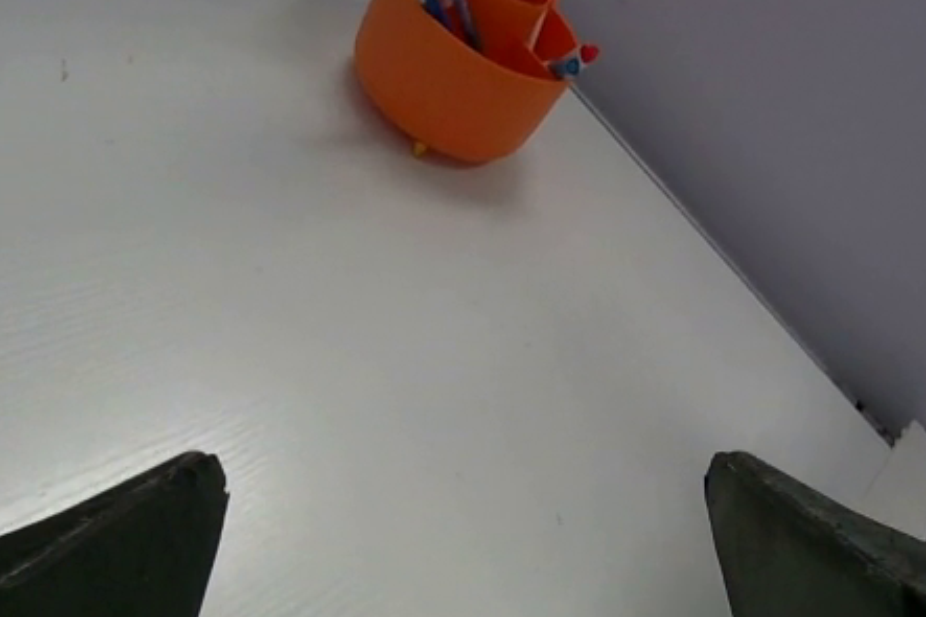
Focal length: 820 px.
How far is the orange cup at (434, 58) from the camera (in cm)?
55.7
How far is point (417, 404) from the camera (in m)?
0.45
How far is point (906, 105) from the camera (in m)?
0.66
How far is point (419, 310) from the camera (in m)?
0.49
